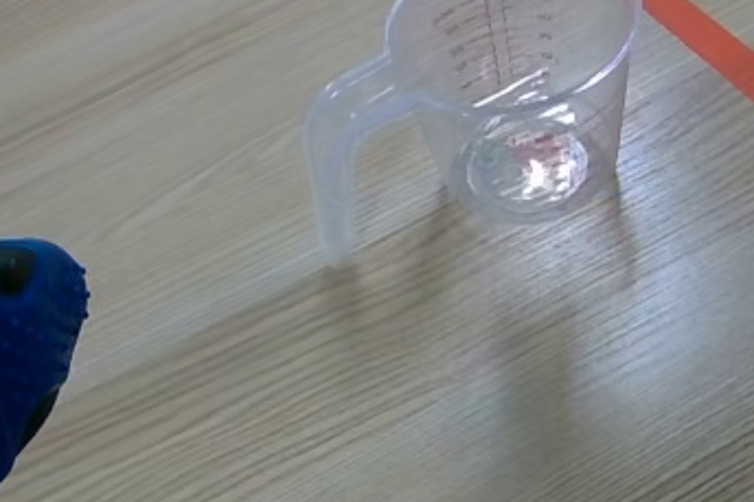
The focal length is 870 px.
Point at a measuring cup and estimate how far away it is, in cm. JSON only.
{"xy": [509, 40], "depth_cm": 36.6}
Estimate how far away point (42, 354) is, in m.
0.099
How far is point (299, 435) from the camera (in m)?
0.330
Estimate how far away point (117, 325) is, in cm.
38.1
